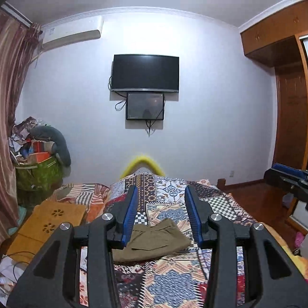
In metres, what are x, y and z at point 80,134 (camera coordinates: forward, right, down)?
(1.500, -0.845, -0.214)

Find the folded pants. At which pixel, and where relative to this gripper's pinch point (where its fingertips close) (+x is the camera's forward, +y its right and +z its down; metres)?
(151, 239), offset (0.310, -0.018, 0.261)

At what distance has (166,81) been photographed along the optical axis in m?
1.418

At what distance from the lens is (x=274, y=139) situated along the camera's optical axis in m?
1.802

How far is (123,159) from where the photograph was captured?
1629 millimetres

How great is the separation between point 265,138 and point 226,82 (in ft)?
3.748

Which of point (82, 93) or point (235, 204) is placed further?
point (82, 93)

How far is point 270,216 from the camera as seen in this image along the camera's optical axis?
1.204 meters

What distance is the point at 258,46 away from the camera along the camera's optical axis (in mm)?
1138

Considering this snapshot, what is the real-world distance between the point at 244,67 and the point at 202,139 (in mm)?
1308

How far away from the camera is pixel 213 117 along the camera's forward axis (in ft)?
5.422

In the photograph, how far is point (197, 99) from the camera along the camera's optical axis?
1.577 m

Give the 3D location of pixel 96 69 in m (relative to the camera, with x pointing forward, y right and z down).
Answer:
(1.355, -0.663, -0.940)

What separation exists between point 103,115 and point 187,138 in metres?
0.986

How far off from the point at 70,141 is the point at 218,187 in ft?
5.342

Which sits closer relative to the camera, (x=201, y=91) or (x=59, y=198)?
(x=59, y=198)

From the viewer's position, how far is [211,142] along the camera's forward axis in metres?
1.728

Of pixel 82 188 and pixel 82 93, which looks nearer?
pixel 82 188
